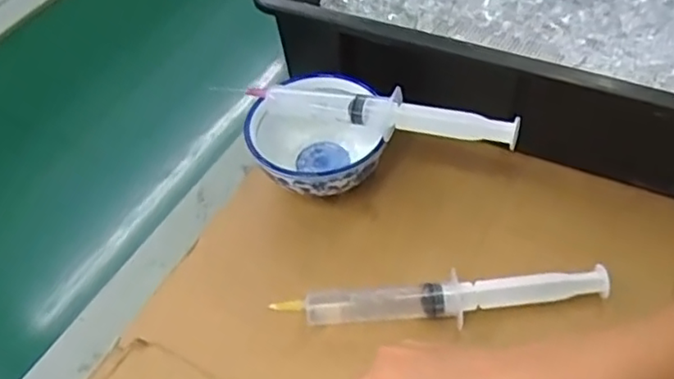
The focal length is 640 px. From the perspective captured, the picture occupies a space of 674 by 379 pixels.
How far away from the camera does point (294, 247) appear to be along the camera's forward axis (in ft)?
1.438

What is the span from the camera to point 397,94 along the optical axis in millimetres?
429

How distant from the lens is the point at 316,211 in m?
0.451

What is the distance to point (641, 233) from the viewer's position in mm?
434

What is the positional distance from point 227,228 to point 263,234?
0.083 ft

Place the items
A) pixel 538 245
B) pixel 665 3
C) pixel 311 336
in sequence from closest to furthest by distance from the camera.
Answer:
pixel 311 336
pixel 538 245
pixel 665 3

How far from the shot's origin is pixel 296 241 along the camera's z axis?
44.0 centimetres

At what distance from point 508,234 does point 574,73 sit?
12.1cm

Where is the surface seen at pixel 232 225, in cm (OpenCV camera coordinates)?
(-7.2, 2.5, 43.9)

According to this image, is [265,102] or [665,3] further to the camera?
[665,3]

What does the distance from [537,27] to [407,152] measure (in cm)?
19.1

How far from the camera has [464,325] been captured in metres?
0.385

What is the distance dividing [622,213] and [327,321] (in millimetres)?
222

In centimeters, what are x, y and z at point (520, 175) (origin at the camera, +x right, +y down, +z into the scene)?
(13.5, -1.0, 47.0)

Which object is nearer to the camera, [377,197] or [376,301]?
[376,301]

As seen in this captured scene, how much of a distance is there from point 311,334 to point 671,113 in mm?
254

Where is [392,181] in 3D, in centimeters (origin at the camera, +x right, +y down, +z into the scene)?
(4.0, -0.6, 46.1)

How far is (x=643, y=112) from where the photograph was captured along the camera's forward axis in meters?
0.393

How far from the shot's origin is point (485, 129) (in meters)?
0.405

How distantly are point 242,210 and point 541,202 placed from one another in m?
0.215

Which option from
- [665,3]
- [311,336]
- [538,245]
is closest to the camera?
[311,336]

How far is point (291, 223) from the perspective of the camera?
44.4 centimetres

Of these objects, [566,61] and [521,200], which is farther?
[566,61]
